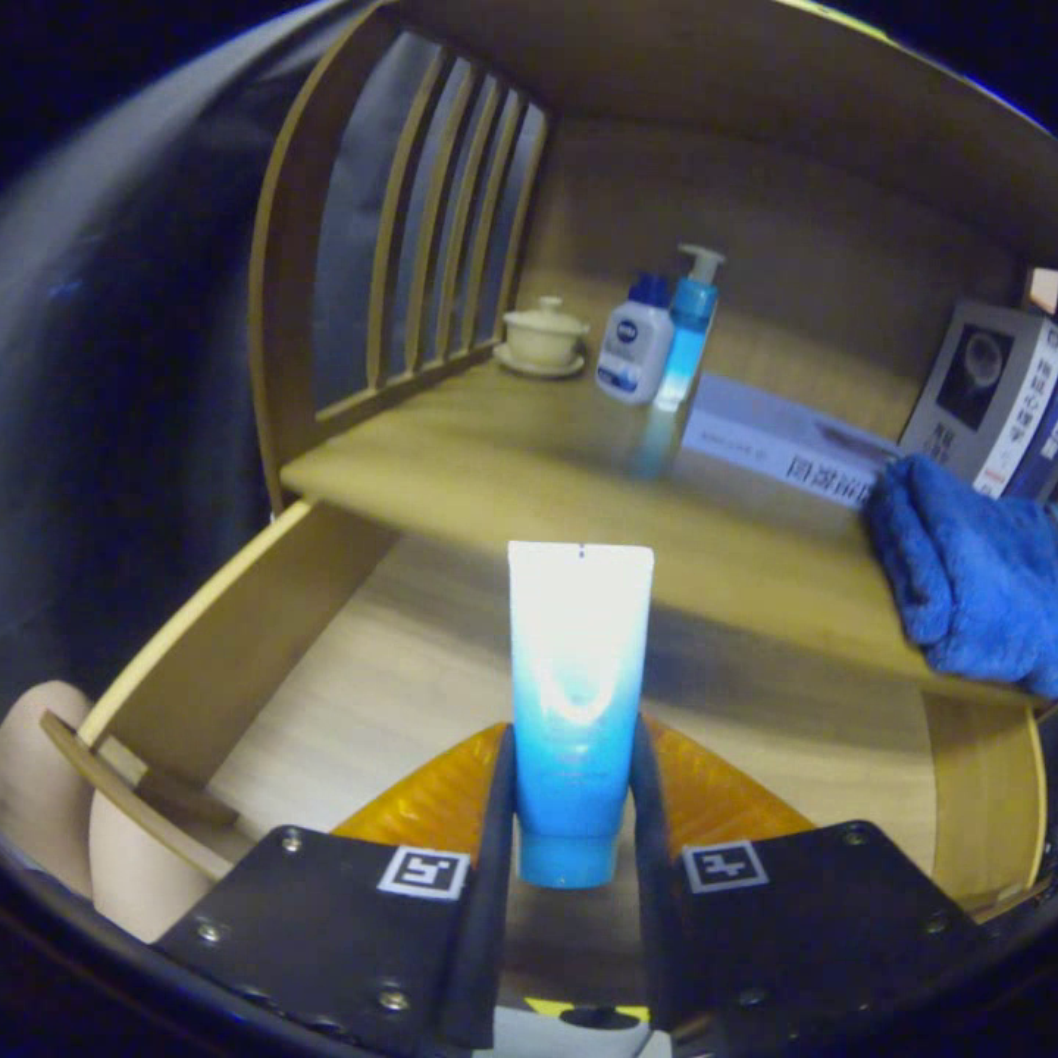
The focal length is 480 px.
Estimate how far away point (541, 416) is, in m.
0.356
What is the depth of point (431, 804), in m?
0.091
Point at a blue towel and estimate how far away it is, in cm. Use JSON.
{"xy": [983, 581], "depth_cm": 18.3}
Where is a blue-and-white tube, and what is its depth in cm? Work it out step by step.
Position in the image: (576, 691)
Endpoints: (513, 714), (637, 718)
Size in the image = sqrt((637 - 513)**2 + (718 - 714)**2) = 124 px
Real size ~ 3.3 cm
Depth = focal length * real size / size in the image = 480 * 3.3 / 124 = 12.8 cm
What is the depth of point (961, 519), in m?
0.215
